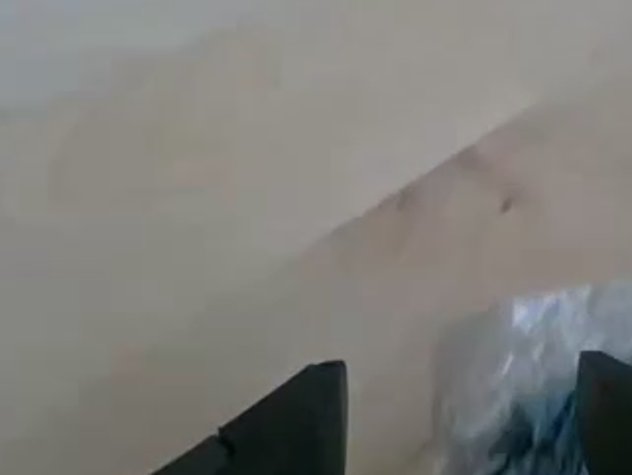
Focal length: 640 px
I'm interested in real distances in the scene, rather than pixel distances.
| the spot at pixel (379, 196) to the spot at pixel (536, 36) straight line | 2.7 inches |
| depth at the spot at pixel (379, 196) | 5.4 inches |
| more remote of the spot at pixel (408, 16) and the spot at pixel (505, 377) | The spot at pixel (408, 16) |
